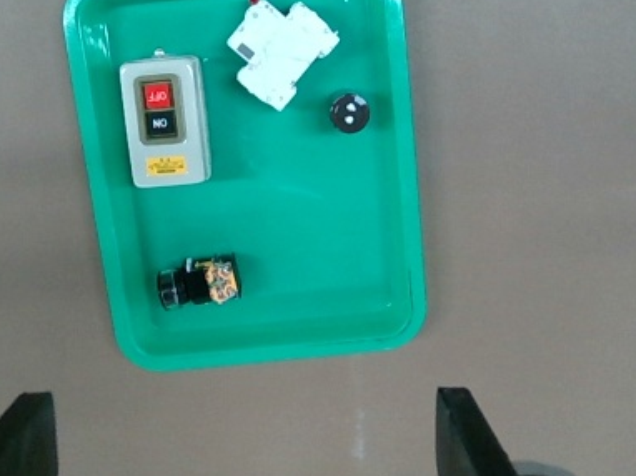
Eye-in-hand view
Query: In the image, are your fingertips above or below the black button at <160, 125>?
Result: In the image, the fingertips are below the black button at <160, 125>.
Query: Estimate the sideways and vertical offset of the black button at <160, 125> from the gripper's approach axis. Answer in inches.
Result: The gripper should go 3.5 in to the left and 2.3 in up.
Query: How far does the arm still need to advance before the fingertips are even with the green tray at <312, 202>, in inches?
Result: That'd be 15.3 in.
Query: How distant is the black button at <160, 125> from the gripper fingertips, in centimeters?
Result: 34.8 cm in a straight line.
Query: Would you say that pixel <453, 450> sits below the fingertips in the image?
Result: Yes.
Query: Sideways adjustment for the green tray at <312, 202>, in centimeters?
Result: I'd say 2.9 cm to the right.
